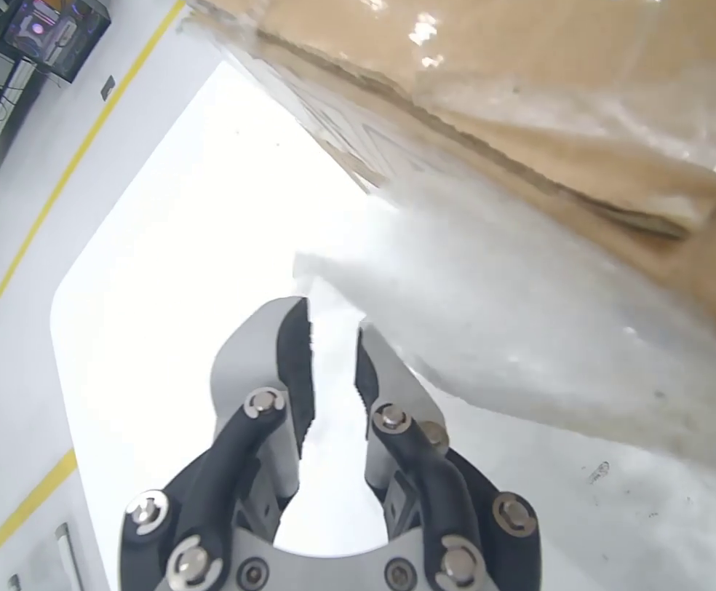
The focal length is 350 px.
which is nearer, the spot at pixel (229, 308) or the spot at pixel (72, 545)
Use a full sentence. Answer: The nearer to the camera, of the spot at pixel (229, 308) and the spot at pixel (72, 545), is the spot at pixel (229, 308).
Find the distance between the spot at pixel (111, 534) and the camera. No need to be exact. Use a full sentence. Answer: Looking through the camera, the spot at pixel (111, 534) is about 1 foot away.
Is it the spot at pixel (13, 239) or the spot at pixel (131, 158) that's closer to the camera? Use a full sentence. Answer: Of the spot at pixel (13, 239) and the spot at pixel (131, 158), the shallower in depth is the spot at pixel (131, 158).
How far off is the spot at pixel (4, 196) from whoever took this picture? No need to be exact. Use a full sentence. Answer: Seen from the camera, the spot at pixel (4, 196) lies at a depth of 7 feet.
